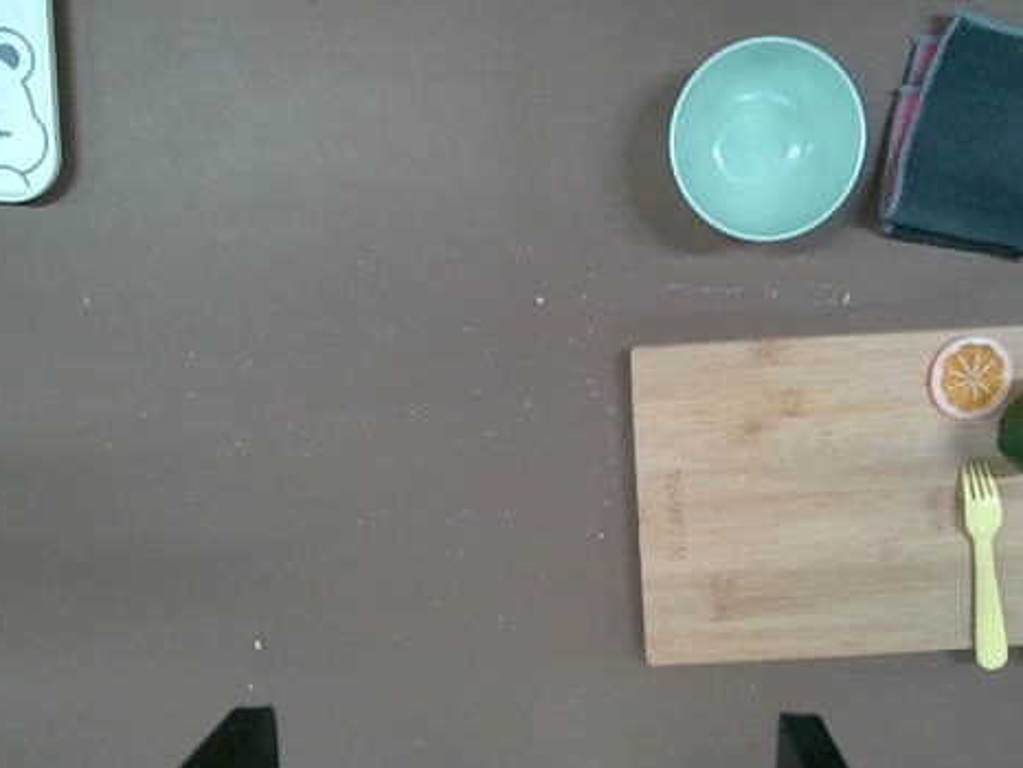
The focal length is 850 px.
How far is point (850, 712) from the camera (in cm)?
64.6
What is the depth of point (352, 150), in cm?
56.9
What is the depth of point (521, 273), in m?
0.584
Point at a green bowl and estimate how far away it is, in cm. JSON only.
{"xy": [769, 115], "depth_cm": 54.4}
